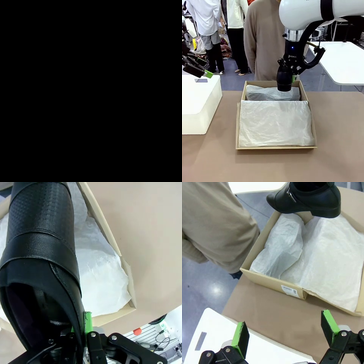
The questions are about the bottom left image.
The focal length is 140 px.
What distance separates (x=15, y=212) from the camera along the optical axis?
103mm

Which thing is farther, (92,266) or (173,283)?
(173,283)

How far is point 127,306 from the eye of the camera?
1.381 feet

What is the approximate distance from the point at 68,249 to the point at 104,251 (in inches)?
6.84

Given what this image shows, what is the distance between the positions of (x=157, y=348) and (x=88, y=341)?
2.914ft

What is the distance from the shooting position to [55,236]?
0.324 ft

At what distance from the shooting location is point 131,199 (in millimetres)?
339

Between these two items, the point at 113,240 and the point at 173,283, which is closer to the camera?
the point at 113,240

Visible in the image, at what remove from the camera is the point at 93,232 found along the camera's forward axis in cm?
29.9

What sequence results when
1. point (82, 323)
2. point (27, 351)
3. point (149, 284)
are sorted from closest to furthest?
point (27, 351)
point (82, 323)
point (149, 284)

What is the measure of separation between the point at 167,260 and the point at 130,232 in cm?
16.0

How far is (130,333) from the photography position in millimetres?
655

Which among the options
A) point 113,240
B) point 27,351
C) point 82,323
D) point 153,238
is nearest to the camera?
point 27,351

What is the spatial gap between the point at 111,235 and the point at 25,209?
6.99 inches

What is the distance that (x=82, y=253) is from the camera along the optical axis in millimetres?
293

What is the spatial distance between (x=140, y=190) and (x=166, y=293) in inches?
14.12

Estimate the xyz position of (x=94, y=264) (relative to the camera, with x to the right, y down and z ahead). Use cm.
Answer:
(0.7, -1.7, 26.5)

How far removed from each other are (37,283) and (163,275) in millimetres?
442

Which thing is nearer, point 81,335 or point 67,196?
point 81,335

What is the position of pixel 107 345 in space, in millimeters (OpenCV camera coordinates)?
(12, 54, 92)

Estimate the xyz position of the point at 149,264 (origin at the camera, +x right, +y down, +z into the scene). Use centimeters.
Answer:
(18.2, -2.6, 40.4)

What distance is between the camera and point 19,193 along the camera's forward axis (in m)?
0.11

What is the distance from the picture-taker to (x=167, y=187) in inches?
12.95
